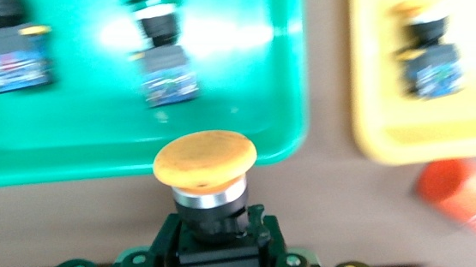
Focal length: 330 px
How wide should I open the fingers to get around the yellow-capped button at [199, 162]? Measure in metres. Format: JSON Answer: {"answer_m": 0.039}
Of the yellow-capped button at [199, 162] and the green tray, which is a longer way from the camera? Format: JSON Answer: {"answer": "green tray"}
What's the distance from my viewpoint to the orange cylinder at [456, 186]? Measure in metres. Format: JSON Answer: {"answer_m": 0.267}
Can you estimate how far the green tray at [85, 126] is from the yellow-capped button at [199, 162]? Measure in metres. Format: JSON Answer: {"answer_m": 0.164}
